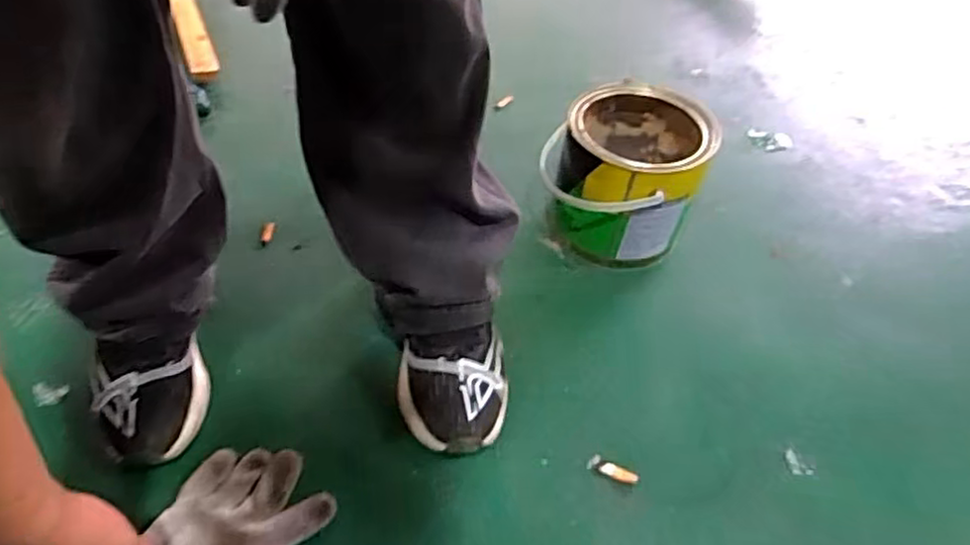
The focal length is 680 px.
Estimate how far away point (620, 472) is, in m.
0.644
